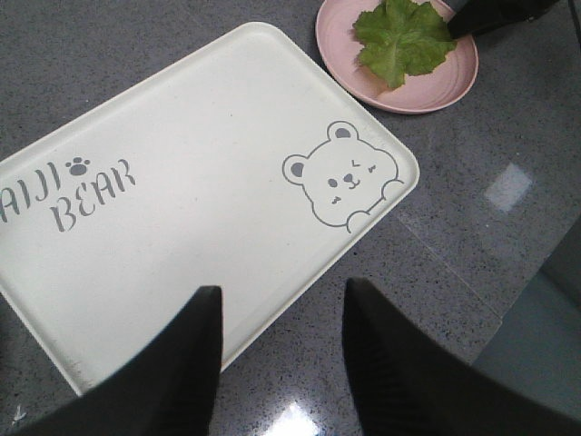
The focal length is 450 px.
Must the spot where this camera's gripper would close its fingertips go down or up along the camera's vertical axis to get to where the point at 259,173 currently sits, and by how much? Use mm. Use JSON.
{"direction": "up", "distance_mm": 55}

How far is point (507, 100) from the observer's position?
0.55 metres

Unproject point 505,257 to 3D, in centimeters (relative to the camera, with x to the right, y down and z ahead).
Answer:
(22.9, 5.9, 46.1)

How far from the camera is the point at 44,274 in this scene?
1.243 ft

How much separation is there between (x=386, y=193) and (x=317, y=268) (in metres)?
0.11

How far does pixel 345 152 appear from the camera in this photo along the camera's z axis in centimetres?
47.7

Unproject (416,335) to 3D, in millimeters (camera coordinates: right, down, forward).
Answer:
(27, 27, 89)

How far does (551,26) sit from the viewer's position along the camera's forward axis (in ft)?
2.04

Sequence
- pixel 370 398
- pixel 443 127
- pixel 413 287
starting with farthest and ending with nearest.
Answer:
pixel 443 127 → pixel 413 287 → pixel 370 398

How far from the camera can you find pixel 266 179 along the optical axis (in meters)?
0.45

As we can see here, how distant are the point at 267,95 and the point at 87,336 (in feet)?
0.96

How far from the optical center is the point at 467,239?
18.22 inches

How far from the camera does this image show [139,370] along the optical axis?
77 millimetres

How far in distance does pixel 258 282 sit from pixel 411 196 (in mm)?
189

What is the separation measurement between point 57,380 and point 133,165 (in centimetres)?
19.3

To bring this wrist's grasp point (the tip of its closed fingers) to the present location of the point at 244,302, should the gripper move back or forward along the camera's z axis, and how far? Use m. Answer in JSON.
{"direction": "forward", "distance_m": 0.275}

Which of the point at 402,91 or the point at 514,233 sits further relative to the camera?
the point at 402,91

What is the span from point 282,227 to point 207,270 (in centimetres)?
8.2

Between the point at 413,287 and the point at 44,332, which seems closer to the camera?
the point at 44,332

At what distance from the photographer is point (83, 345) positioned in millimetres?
359

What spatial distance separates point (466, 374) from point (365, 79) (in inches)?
19.00

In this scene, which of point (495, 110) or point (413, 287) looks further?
point (495, 110)

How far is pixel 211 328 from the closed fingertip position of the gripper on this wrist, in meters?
0.03

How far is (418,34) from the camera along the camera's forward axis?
0.53 m

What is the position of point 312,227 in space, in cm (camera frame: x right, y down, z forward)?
(3.2, 2.8, 43.5)

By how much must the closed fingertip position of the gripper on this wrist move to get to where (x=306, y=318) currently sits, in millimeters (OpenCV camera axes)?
(24, 77, 283)

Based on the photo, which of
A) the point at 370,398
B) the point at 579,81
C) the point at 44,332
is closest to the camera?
the point at 370,398
